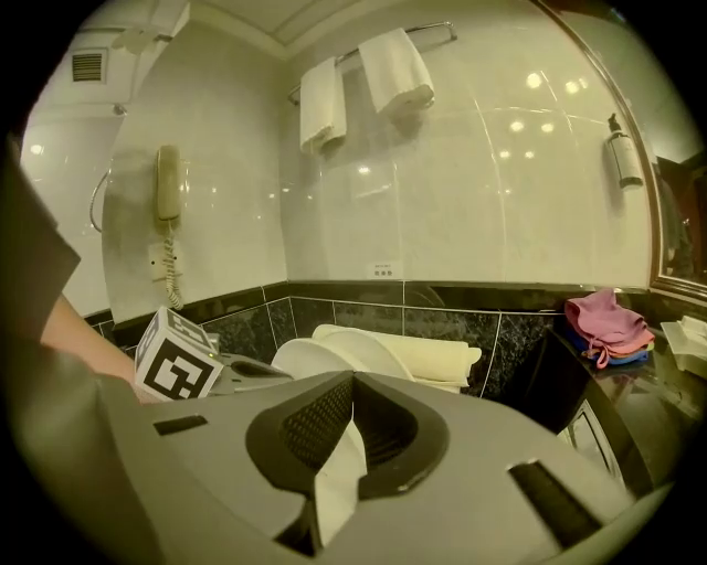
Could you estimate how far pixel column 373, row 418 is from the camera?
8.2 cm
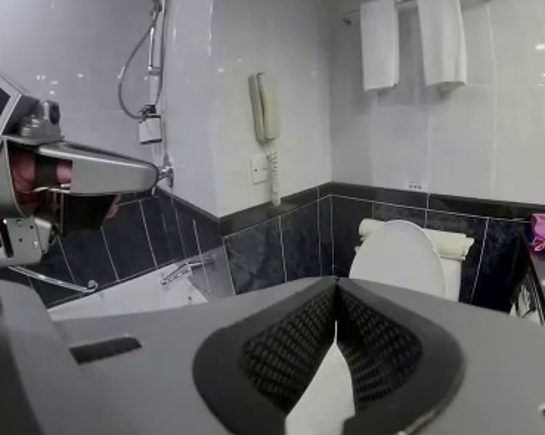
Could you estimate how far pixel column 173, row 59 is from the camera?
74.1 cm
